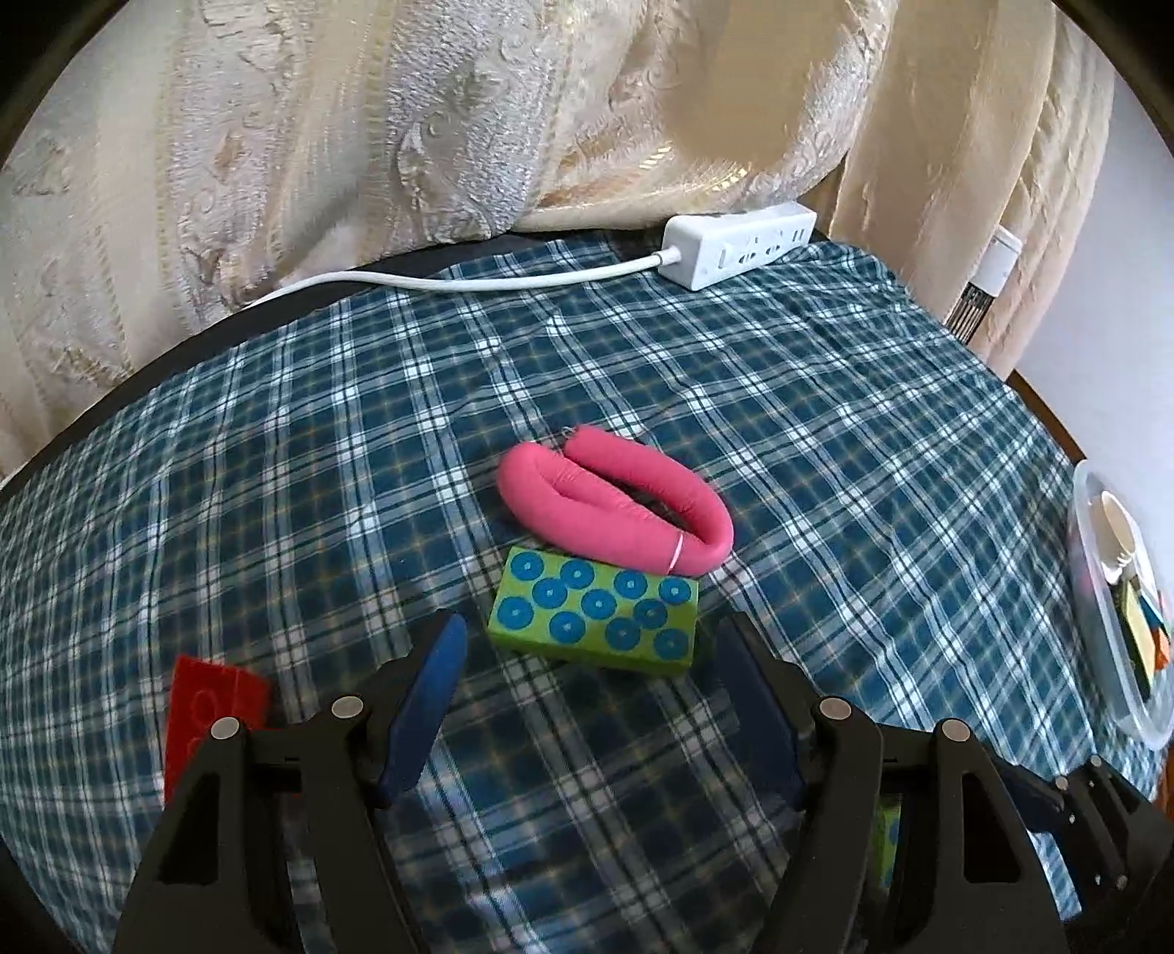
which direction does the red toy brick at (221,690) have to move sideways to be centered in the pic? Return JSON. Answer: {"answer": "right"}
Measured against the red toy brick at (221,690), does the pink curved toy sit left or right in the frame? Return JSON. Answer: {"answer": "right"}
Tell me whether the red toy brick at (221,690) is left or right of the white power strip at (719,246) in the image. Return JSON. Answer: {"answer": "left"}
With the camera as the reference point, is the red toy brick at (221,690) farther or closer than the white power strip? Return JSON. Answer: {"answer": "closer"}
